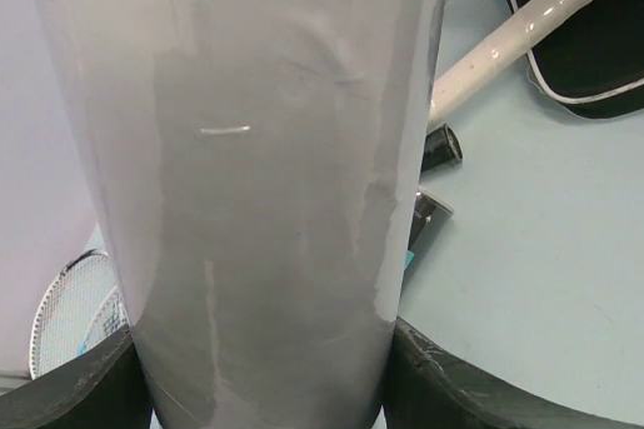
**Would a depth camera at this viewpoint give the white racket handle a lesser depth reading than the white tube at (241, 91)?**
no

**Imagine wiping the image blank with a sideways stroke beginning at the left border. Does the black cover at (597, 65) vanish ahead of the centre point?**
no

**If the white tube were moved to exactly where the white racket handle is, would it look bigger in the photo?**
no

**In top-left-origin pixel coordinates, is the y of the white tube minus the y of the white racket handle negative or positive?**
positive

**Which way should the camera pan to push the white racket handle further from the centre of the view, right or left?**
left

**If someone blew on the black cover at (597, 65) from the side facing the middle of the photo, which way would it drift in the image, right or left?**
right

